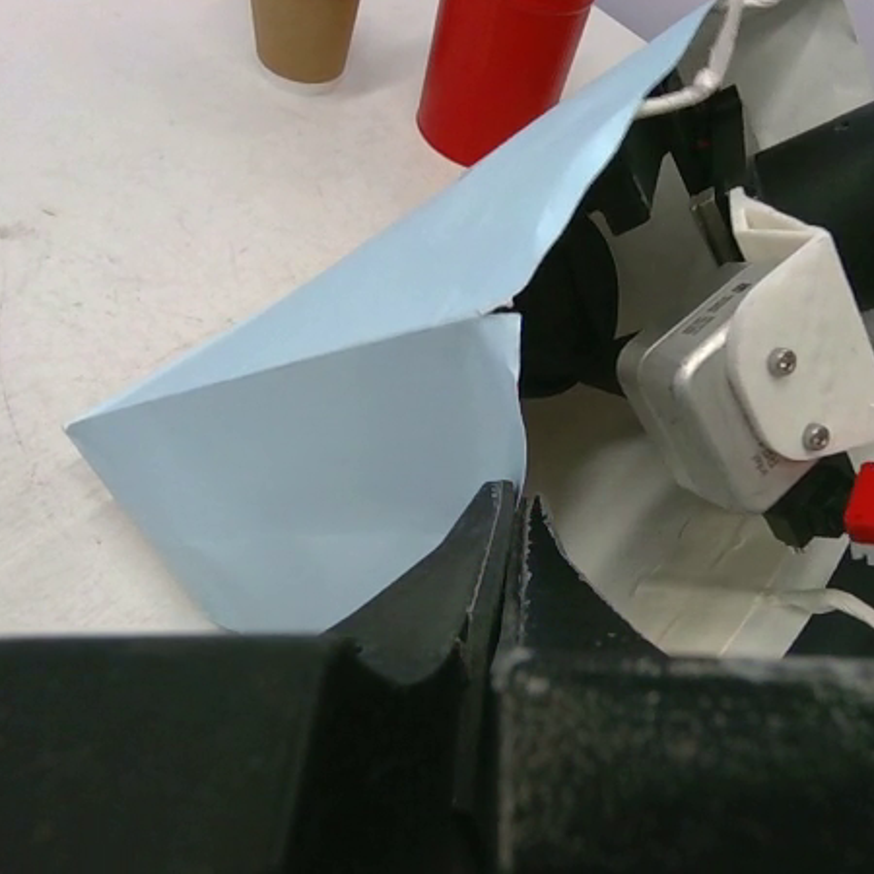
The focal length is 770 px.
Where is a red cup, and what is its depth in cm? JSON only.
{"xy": [511, 22], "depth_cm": 49.9}
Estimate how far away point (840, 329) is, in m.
0.157
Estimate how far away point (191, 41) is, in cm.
58.0
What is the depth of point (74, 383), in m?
0.396
